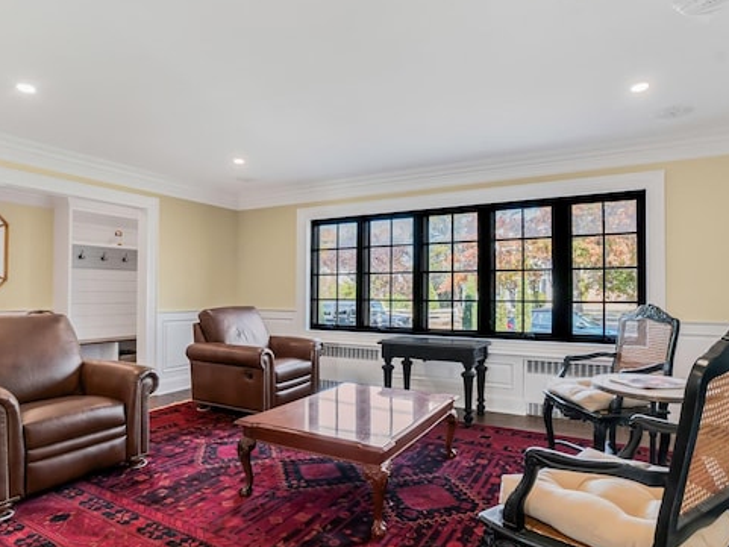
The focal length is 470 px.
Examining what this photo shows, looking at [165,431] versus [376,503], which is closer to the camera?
[376,503]

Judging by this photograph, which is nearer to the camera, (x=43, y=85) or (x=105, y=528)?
(x=105, y=528)

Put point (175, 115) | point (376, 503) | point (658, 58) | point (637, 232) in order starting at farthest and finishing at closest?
point (637, 232) → point (175, 115) → point (658, 58) → point (376, 503)

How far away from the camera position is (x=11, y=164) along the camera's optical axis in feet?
13.0

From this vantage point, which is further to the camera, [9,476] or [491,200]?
[491,200]

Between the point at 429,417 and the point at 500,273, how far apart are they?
221 cm

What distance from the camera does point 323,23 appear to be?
2.23 metres

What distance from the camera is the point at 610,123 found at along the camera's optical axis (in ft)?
11.7

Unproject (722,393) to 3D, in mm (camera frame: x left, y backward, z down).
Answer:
(-896, -1191, 301)

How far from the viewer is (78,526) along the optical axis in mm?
2231

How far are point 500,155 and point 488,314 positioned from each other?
59.7 inches

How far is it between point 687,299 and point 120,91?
4469mm

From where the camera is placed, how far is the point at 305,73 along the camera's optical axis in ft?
9.02

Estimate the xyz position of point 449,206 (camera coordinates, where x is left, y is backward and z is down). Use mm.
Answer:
(-867, -4834, -681)

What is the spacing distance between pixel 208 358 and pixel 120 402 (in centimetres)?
136

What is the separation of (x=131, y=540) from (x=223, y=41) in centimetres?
243

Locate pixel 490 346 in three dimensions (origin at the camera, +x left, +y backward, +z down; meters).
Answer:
(-1.19, -4.48, 0.69)

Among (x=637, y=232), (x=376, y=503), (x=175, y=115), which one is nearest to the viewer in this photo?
(x=376, y=503)

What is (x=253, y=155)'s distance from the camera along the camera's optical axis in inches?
174

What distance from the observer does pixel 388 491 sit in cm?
264

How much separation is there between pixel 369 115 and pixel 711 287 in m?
3.01

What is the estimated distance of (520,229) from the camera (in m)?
4.53

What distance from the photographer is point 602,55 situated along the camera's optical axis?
2553mm
